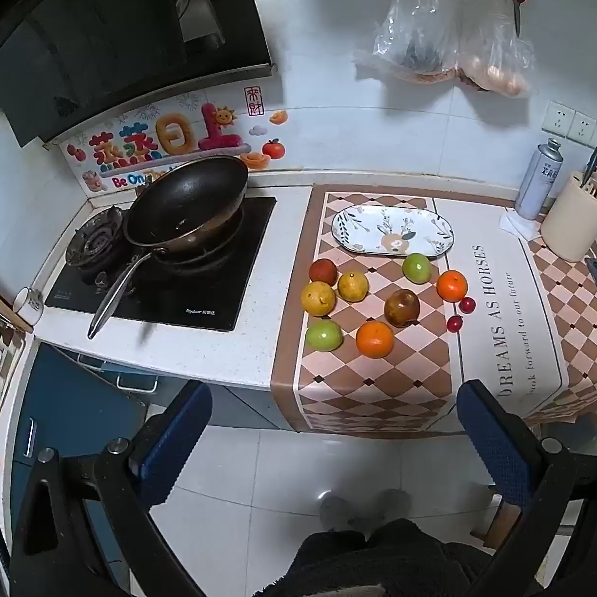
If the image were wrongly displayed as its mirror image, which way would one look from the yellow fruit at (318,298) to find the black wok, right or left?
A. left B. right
B
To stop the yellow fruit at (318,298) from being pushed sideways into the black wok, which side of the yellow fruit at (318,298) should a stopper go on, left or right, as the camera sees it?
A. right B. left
B
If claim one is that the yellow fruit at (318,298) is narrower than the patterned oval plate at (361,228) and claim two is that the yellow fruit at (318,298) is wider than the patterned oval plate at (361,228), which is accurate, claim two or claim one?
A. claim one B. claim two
A
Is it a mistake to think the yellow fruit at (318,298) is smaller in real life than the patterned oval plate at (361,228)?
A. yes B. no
B
